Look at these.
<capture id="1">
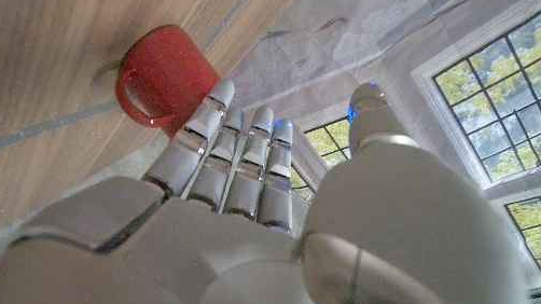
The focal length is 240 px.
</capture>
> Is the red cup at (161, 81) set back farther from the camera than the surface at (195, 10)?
no
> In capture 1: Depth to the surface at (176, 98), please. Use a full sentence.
The estimated depth of the surface at (176, 98) from the camera is 8.0 in.
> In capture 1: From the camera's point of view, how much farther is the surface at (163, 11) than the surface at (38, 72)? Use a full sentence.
Along the optical axis, the surface at (163, 11) is offset behind the surface at (38, 72) by 2.0 in.
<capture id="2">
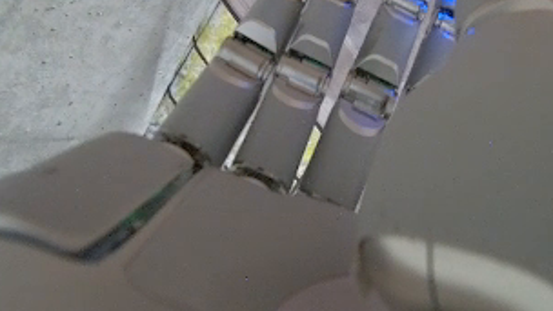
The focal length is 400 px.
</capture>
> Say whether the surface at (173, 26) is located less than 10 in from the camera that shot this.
no
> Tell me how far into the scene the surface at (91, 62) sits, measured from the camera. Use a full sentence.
The z-distance from the camera to the surface at (91, 62) is 25.6 in.
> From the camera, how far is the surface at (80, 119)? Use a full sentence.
The surface at (80, 119) is at a depth of 28.4 in.
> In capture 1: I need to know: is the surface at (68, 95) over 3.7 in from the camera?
yes
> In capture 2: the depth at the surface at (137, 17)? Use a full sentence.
Seen from the camera, the surface at (137, 17) lies at a depth of 26.3 in.
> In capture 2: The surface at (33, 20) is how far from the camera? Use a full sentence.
The camera sees the surface at (33, 20) at a depth of 20.3 in.
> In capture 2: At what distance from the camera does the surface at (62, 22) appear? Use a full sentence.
In camera coordinates, the surface at (62, 22) has a depth of 21.8 in.
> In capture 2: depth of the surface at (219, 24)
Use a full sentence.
The surface at (219, 24) is at a depth of 23.8 in.
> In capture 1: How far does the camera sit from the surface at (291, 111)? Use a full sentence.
The distance from the camera to the surface at (291, 111) is 23.9 in.
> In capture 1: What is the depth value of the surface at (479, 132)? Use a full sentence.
From the lens, the surface at (479, 132) is about 20.4 in away.
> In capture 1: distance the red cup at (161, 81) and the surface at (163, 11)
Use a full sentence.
The direct distance between the red cup at (161, 81) and the surface at (163, 11) works out to 2.1 in.
